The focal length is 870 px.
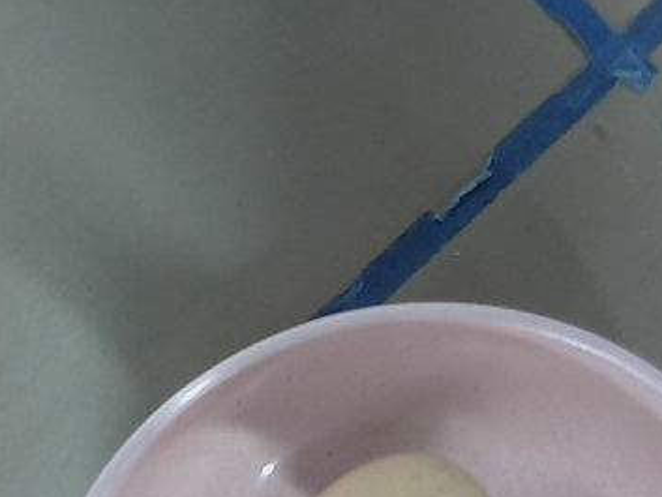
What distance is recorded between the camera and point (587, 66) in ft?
0.753

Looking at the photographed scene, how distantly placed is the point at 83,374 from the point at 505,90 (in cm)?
13.3

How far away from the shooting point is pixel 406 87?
0.227 meters

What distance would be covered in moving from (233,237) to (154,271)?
0.073 feet

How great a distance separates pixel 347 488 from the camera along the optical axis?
0.160 meters

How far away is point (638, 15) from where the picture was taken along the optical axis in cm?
23.0

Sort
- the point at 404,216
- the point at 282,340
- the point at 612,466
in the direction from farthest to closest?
the point at 404,216 > the point at 612,466 > the point at 282,340

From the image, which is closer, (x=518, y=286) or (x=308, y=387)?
(x=308, y=387)

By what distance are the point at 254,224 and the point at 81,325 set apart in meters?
0.052

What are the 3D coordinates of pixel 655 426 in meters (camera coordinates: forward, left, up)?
(0.187, -0.070, -0.038)

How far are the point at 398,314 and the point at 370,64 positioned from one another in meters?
0.076

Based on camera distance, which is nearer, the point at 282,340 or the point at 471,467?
the point at 282,340

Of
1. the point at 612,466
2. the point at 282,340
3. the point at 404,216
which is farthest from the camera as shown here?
the point at 404,216

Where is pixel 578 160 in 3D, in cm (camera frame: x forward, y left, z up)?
(23.1, -6.5, 2.3)

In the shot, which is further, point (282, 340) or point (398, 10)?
point (398, 10)

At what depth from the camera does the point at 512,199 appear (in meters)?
0.231

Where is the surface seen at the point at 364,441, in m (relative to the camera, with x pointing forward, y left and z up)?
(0.222, -0.009, -0.050)

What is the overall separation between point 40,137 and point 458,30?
0.365 ft

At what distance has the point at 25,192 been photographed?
0.730ft

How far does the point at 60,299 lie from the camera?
0.738ft

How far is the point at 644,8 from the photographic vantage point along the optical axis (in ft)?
0.753

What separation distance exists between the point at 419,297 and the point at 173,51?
90mm

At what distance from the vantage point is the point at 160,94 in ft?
0.732
